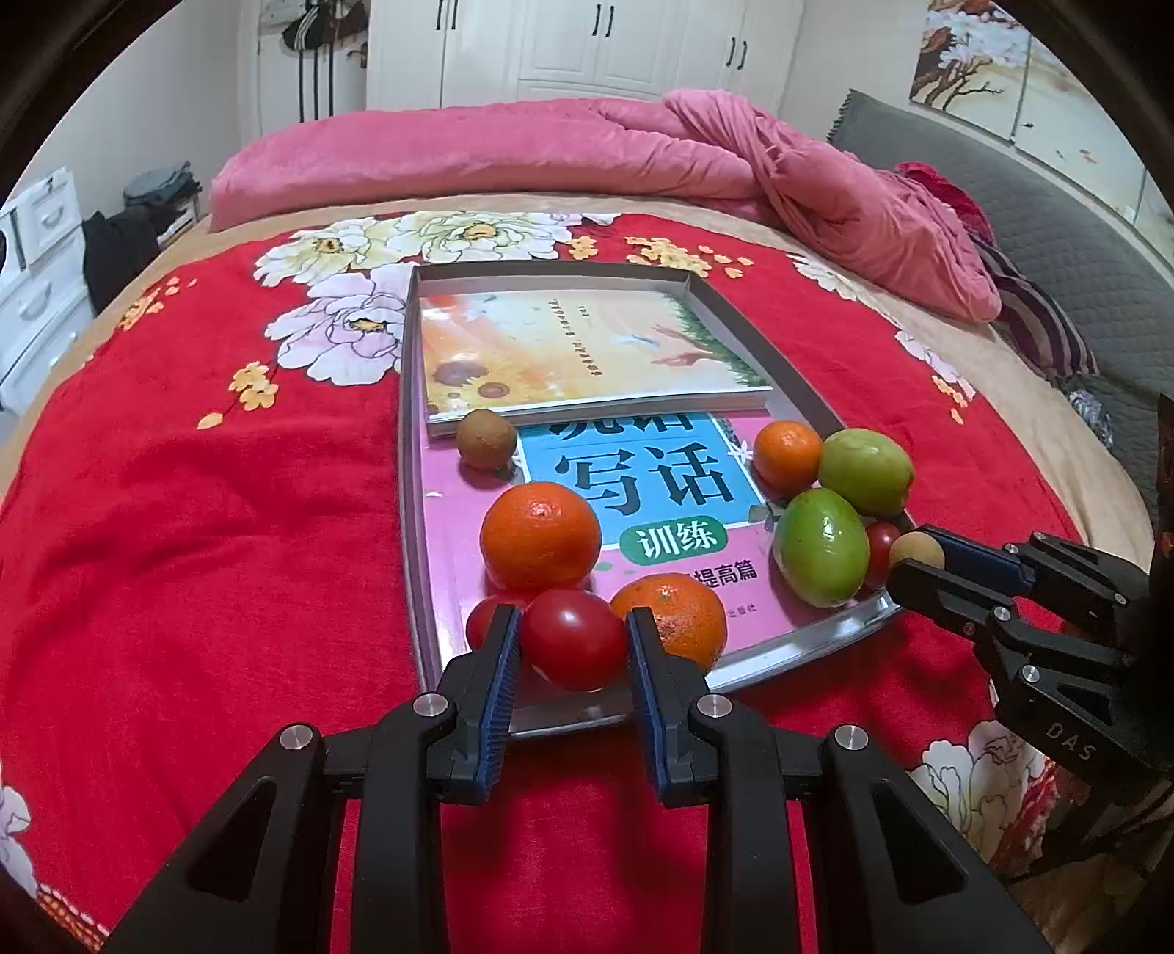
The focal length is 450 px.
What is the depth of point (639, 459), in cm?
21.7
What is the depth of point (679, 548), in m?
0.19
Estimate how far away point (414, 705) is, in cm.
7.6
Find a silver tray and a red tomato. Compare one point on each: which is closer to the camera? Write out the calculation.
Silver tray: at (797, 395), depth ≈ 25.2 cm
Red tomato: at (572, 637), depth ≈ 10.7 cm
Comparison: 10.7 < 25.2
Closer: red tomato
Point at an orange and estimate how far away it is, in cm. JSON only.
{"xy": [687, 610], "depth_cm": 13.2}
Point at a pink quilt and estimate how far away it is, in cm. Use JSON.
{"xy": [703, 147], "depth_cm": 57.9}
